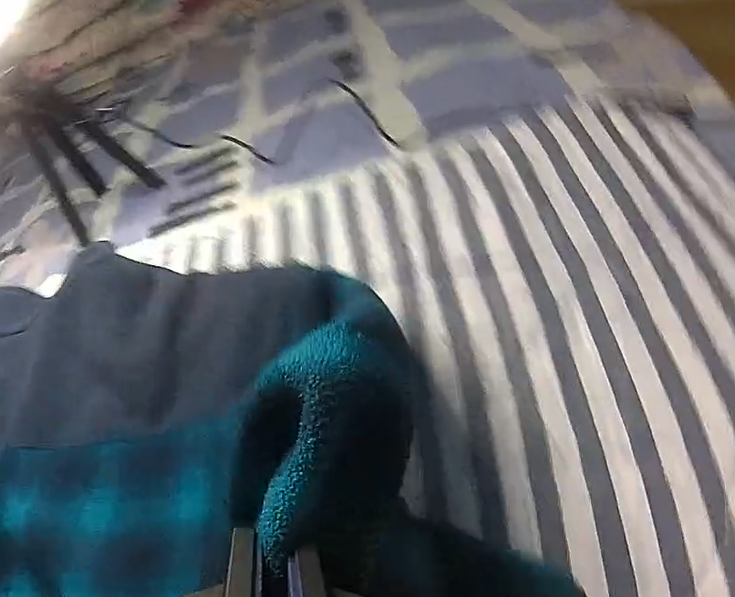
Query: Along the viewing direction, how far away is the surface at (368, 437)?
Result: About 132mm.
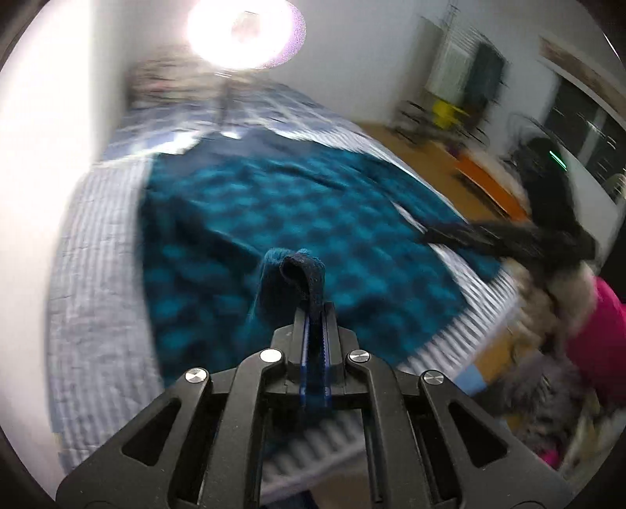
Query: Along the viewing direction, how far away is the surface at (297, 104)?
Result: About 1100mm.
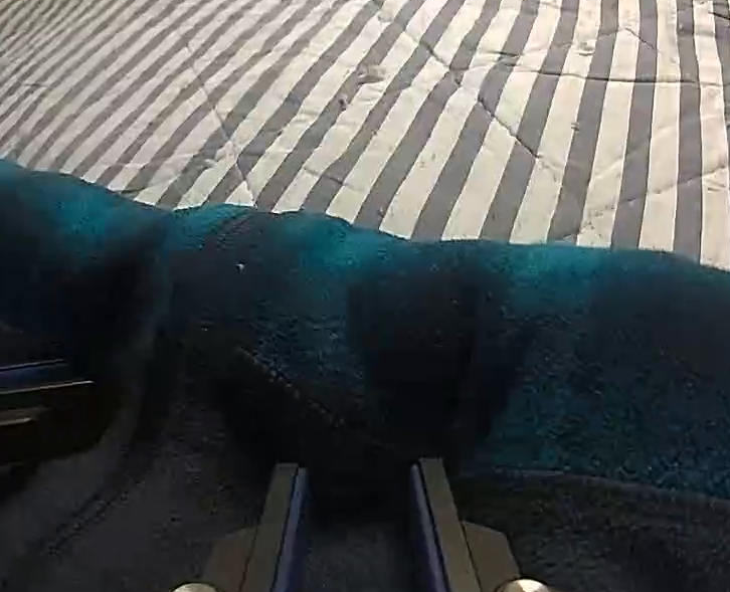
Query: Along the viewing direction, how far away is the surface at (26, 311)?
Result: About 155mm.
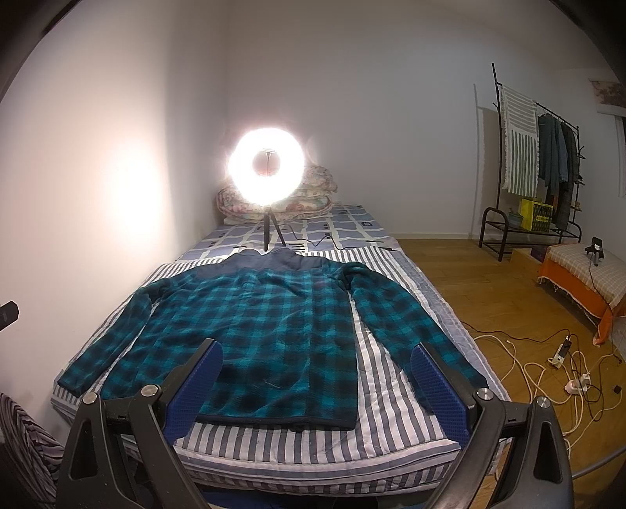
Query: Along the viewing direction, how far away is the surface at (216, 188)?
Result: About 1357mm.
